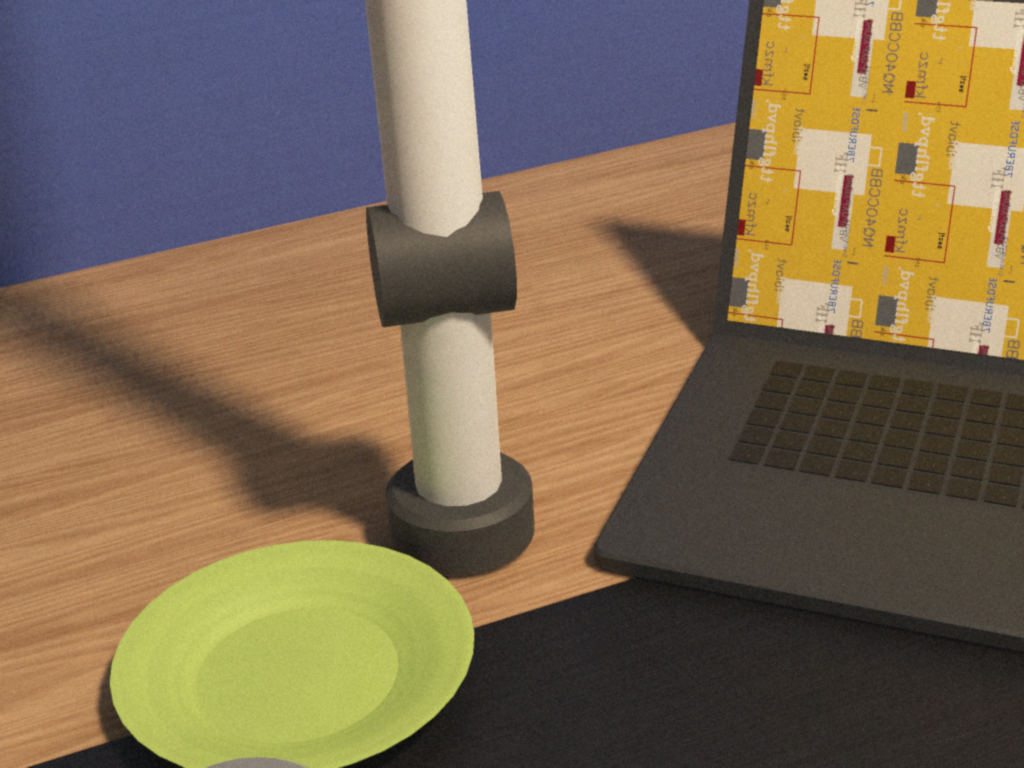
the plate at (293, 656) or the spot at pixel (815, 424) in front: the plate at (293, 656)
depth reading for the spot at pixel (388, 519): 80.1 cm
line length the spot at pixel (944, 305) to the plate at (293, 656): 43.4 cm
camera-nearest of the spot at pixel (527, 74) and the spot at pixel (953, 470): the spot at pixel (953, 470)
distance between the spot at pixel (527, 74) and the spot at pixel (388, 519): 50.8 cm
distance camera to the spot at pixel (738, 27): 126.0 cm
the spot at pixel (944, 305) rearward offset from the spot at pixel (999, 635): 19.9 cm
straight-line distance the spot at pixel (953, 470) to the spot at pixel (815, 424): 8.2 cm
